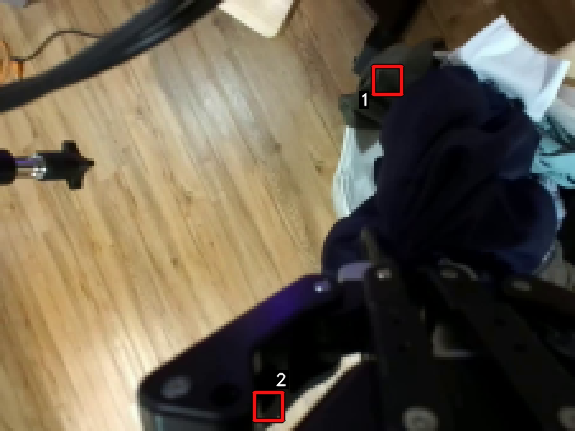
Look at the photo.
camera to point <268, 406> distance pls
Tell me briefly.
The depth is 0.104 metres.

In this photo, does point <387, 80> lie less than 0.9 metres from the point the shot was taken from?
Yes.

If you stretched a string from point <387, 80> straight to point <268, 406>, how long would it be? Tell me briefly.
Around 0.510 metres.

